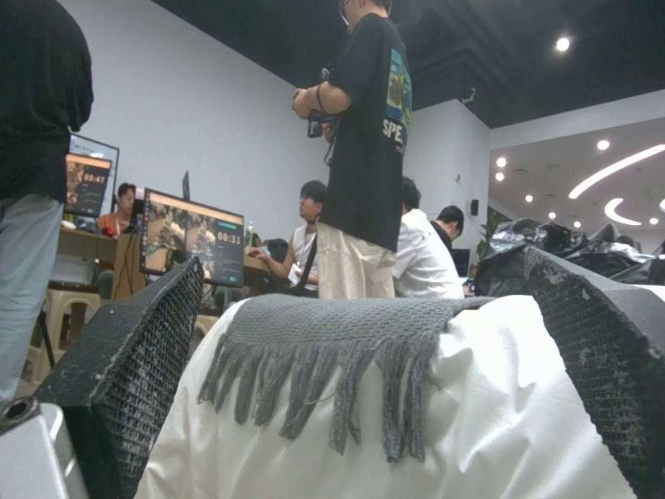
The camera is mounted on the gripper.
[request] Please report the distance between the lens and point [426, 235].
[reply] 183 centimetres.
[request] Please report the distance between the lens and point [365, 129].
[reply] 135 centimetres.
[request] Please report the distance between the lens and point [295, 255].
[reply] 263 centimetres.
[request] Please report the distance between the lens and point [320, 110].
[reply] 138 centimetres.
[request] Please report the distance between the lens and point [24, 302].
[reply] 149 centimetres.
